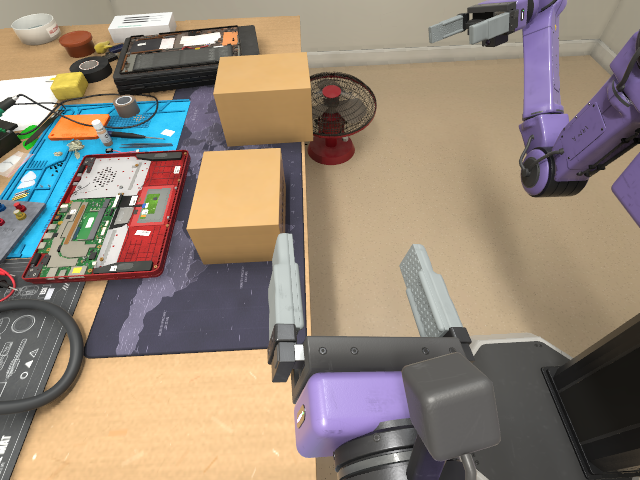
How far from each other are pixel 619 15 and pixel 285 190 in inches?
109.01

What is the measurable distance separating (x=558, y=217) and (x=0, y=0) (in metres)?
2.362

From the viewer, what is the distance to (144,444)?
43.4 cm

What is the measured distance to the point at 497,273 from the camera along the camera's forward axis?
1.443m

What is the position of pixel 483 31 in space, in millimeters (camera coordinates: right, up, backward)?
(275, 350, -617)

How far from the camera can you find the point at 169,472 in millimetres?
416

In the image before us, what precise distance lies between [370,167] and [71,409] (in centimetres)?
159.5

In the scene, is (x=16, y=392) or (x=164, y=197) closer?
(x=16, y=392)

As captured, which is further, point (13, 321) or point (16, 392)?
point (13, 321)

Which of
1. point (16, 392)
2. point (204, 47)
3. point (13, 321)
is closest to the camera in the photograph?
point (16, 392)

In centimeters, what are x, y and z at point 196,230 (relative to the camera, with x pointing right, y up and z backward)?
(-17.5, 1.3, -52.0)

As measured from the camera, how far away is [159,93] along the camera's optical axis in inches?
35.65

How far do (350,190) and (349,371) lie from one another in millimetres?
1583

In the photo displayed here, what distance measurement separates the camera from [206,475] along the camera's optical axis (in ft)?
1.357

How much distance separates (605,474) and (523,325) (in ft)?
1.785

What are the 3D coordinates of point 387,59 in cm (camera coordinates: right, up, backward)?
(44.7, 119.5, -243.3)

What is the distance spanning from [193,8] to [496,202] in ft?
6.582

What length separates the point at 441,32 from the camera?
70.3 cm

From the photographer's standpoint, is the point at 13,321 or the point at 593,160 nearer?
the point at 13,321

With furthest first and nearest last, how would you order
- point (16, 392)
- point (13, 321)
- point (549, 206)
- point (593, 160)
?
1. point (549, 206)
2. point (593, 160)
3. point (13, 321)
4. point (16, 392)

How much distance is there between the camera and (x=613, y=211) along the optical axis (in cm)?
162.6

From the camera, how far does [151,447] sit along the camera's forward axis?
0.432 m

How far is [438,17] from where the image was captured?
225.7 cm
